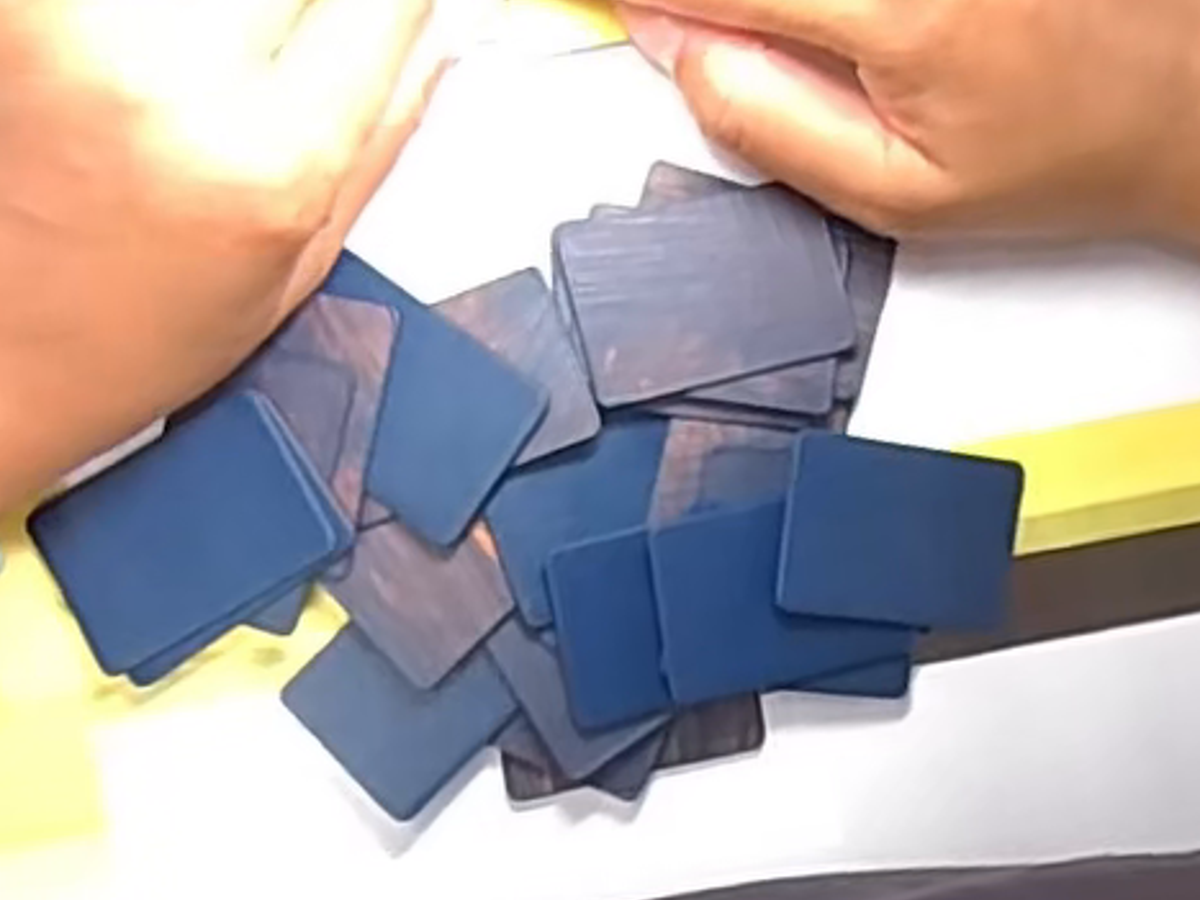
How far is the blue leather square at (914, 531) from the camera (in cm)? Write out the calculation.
Opposite edges: (784, 519), (1014, 550)
Physical size ≈ 4.6 cm
Apparent size = √((1014 - 784)² + (550 - 519)²) = 232 px
Focal length ≈ 1500 px
Distance from the camera = focal length × physical size / apparent size = 1500 × 4.6 / 232 = 29.7 cm
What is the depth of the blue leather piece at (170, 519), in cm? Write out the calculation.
Opposite edges: (71, 613), (308, 461)
Physical size ≈ 5.3 cm
Apparent size = √((308 - 71)² + (613 - 461)²) = 282 px
Distance from the camera = focal length × physical size / apparent size = 1500 × 5.3 / 282 = 28.2 cm
